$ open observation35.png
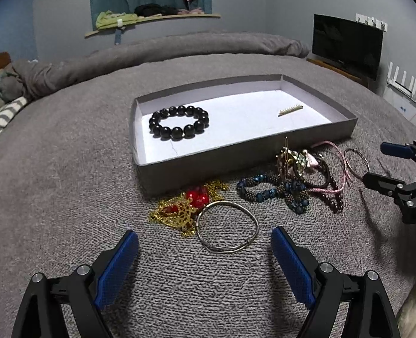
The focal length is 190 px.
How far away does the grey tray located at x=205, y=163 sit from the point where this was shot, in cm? 15.0 centimetres.
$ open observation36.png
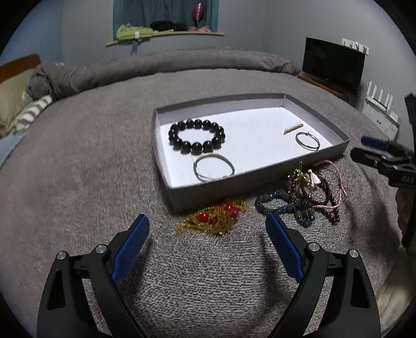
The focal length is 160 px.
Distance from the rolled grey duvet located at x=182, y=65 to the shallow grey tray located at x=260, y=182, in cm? 75.4 centimetres.
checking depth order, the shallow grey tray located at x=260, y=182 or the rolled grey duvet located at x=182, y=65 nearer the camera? The shallow grey tray.
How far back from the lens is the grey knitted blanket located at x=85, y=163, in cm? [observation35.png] 19.9 centimetres.
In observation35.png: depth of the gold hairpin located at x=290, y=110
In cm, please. 27.0 centimetres.
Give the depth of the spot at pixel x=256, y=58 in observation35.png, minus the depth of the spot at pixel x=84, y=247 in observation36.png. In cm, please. 57.6 centimetres.
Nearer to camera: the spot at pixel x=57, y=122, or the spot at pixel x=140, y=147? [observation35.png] The spot at pixel x=140, y=147.
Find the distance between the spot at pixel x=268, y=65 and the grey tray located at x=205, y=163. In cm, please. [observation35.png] 61.0 centimetres.
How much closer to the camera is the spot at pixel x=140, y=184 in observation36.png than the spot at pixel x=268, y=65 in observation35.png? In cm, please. 40.5 centimetres.
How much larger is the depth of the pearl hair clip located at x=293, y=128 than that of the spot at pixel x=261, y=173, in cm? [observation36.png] 11.5 centimetres.
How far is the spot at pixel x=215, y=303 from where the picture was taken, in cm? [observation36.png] 8.8 centimetres.
